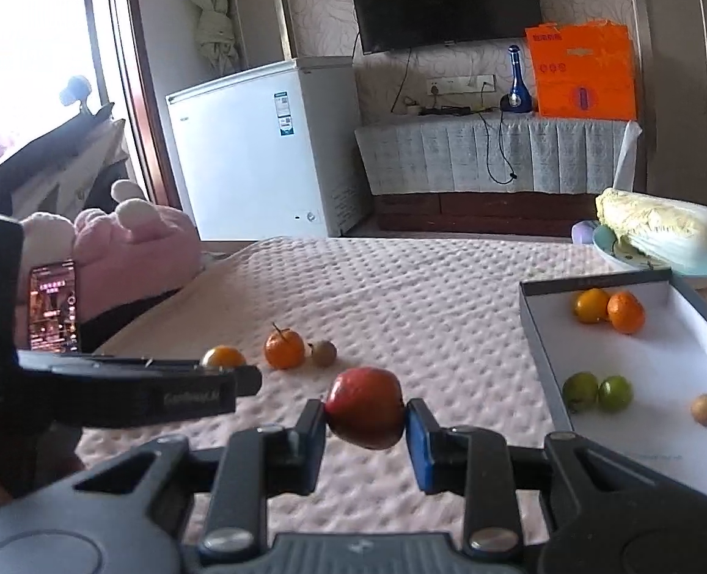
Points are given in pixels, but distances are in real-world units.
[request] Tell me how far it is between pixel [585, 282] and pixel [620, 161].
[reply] roughly 1421 mm
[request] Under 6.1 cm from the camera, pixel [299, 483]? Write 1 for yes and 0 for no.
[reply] 0
